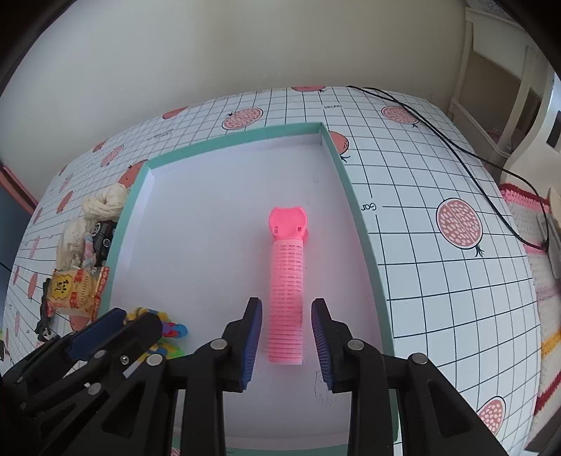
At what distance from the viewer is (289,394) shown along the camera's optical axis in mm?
120

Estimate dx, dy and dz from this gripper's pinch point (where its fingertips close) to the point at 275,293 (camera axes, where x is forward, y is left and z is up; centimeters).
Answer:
(0.2, 0.7, 0.8)

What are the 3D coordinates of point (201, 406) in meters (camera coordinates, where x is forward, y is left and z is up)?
(0.048, 0.024, -0.047)

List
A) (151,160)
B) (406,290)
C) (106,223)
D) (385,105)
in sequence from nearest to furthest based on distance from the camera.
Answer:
1. (406,290)
2. (106,223)
3. (151,160)
4. (385,105)

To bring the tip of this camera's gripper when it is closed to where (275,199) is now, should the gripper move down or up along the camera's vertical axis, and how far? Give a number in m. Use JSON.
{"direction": "up", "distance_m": 0.081}

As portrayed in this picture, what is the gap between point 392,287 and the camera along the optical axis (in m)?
0.15

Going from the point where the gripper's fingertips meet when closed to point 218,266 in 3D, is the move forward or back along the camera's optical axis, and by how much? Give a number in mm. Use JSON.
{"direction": "forward", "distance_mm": 42}

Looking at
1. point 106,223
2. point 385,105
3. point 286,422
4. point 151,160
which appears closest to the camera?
point 286,422

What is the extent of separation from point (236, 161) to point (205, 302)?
6.23 inches

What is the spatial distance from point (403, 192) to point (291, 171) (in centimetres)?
11.7

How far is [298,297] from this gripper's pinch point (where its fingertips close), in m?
0.009

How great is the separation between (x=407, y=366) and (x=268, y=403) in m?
0.10

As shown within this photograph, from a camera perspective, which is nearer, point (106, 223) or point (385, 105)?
point (106, 223)

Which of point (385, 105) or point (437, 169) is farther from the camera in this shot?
point (385, 105)

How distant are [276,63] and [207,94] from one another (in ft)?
0.58

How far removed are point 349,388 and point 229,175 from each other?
8.60 inches

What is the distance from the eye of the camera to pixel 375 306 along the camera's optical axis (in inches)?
5.12

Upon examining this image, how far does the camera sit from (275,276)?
5.34 inches

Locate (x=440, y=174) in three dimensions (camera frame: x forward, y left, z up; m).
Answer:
(0.198, -0.187, 0.087)

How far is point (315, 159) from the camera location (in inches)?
8.52

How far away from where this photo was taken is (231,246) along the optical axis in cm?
17.8

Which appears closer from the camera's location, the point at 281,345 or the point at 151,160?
the point at 281,345

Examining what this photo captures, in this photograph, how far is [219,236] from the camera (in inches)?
7.25

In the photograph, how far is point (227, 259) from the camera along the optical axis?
0.567ft

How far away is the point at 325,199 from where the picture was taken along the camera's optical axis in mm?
190

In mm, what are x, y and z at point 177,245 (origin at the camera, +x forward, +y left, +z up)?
(186, 101, 1)

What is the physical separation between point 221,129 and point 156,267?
226 millimetres
